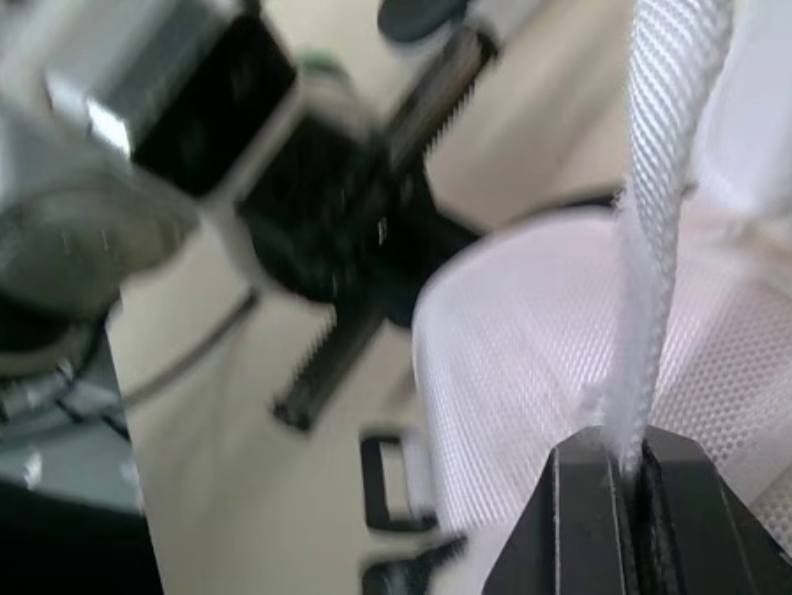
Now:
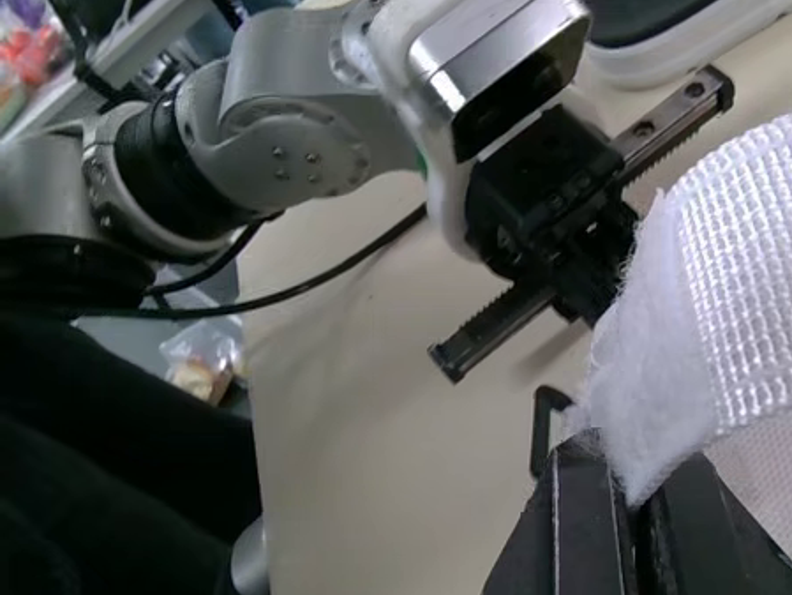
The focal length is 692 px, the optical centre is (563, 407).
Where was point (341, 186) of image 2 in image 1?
[157, 253]
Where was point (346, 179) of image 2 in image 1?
[159, 245]
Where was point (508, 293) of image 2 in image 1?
[337, 326]
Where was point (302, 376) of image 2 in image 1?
[189, 469]
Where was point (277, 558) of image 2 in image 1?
out of view
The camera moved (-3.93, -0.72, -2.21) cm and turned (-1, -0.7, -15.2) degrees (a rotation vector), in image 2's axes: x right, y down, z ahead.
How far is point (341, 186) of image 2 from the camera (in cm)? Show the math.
Match in image 1: (157, 253)
Lens distortion: small
With the camera's turn undone = (157, 253) rotated by (1, 0.7, 15.2) degrees = (222, 141)
Parallax in x = 222 − 341 = -119 px
Pixels from centre = 222 − 563 = -341 px
Depth = (focal length × move right − pixels from centre × move ahead) ÷ parallax = (692 × (-3.93) − (-341) × (-2.21)) ÷ (-119) = (-2719.56 − 753.61) ÷ (-119) = -3473.17 ÷ (-119) = 29.2 cm
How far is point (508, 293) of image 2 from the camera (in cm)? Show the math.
Match in image 1: (337, 326)
Lens distortion: small
With the camera's turn undone = (337, 326) rotated by (1, 0.7, 15.2) degrees = (376, 259)
Parallax in x = 376 − 508 = -132 px
Pixels from centre = 376 − 563 = -187 px
Depth = (focal length × move right − pixels from centre × move ahead) ÷ parallax = (692 × (-3.93) − (-187) × (-2.21)) ÷ (-132) = (-2719.56 − 413.27) ÷ (-132) = -3132.83 ÷ (-132) = 23.7 cm
